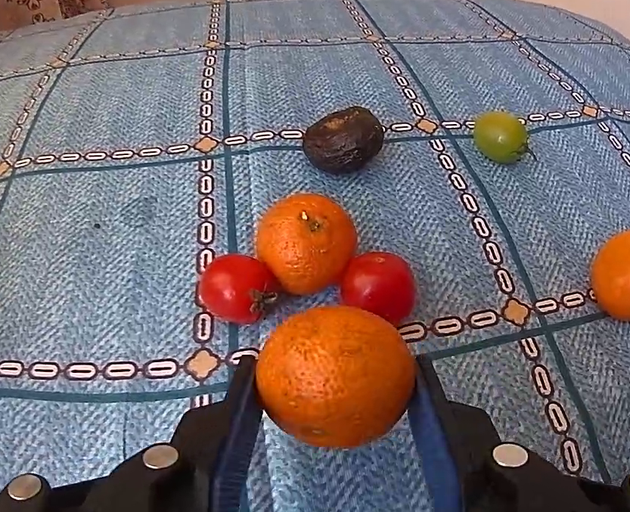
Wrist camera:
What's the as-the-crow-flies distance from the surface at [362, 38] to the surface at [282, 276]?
25.5 cm
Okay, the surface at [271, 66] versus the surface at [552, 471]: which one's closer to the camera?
the surface at [552, 471]
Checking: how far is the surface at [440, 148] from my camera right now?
24.6 cm
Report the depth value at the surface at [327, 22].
36.4 cm
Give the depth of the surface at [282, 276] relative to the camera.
16.7 cm
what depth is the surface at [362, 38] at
34.1 cm
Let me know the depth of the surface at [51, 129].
24.5 cm
